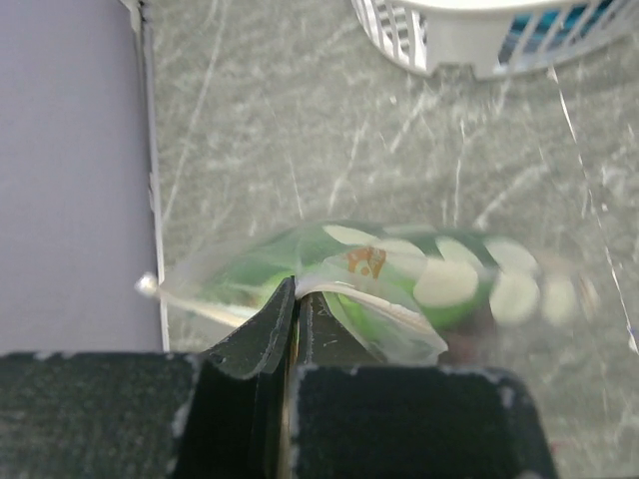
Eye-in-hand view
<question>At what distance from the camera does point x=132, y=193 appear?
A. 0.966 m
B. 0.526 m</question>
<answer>B</answer>
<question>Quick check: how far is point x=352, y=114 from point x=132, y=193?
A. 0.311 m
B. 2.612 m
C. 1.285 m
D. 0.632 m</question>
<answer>A</answer>
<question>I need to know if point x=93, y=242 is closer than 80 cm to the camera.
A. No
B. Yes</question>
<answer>B</answer>
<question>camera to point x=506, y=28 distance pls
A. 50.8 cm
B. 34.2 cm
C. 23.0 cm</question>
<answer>B</answer>
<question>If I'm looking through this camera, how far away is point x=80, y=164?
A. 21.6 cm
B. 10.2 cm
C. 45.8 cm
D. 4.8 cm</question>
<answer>C</answer>
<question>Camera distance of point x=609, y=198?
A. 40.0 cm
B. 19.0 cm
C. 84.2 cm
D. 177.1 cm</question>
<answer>A</answer>
